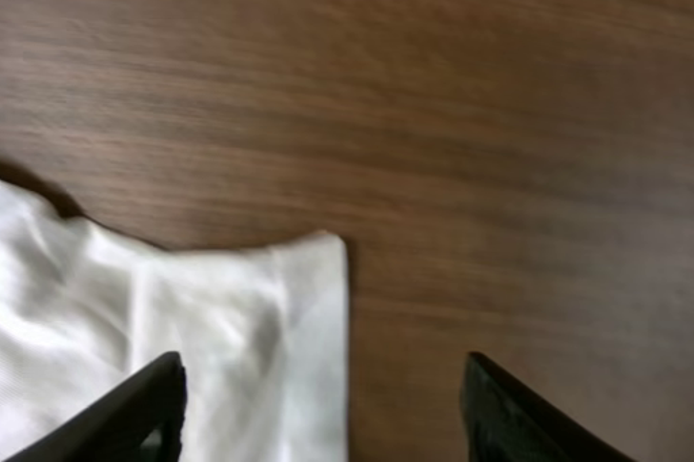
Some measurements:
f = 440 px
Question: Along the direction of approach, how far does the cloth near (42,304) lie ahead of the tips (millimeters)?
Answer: 47 millimeters.

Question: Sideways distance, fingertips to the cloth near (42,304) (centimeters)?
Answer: Left: 9.4 centimeters.

